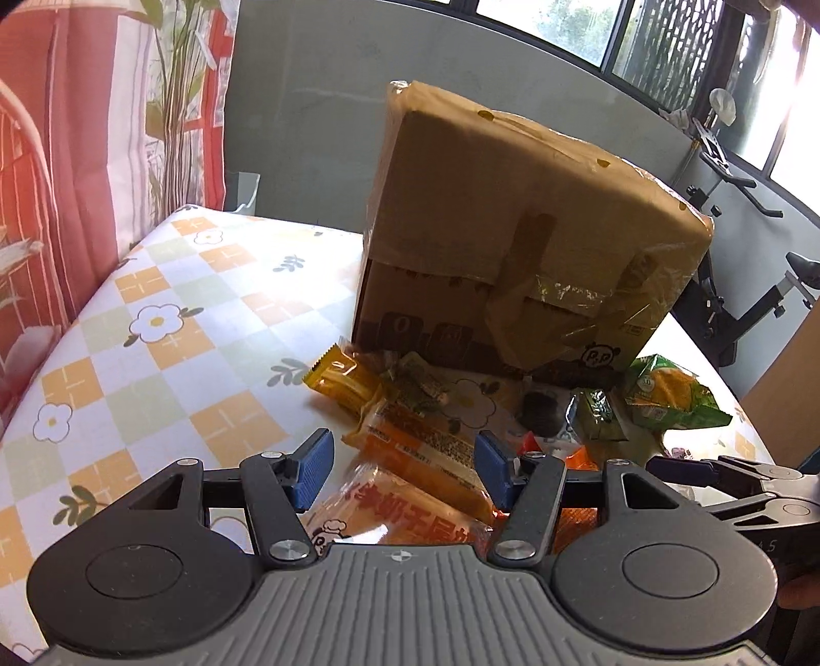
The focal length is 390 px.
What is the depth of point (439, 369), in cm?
35.6
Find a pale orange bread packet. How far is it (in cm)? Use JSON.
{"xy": [421, 446], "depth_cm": 25.2}
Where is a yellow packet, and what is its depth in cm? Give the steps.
Pixel: (343, 384)
Edge pixels: (329, 398), (359, 362)
Size in the image = √((359 - 329)² + (398 - 362)²) = 47 px
Physical size ≈ 3.8 cm
Distance from the camera = focal length × physical size / size in the image = 390 × 3.8 / 47 = 31.5 cm
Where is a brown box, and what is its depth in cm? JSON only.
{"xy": [518, 246], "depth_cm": 27.1}
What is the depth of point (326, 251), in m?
0.469
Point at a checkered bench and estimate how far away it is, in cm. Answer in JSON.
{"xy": [153, 328], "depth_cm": 30.3}
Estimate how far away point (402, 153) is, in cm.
22.8
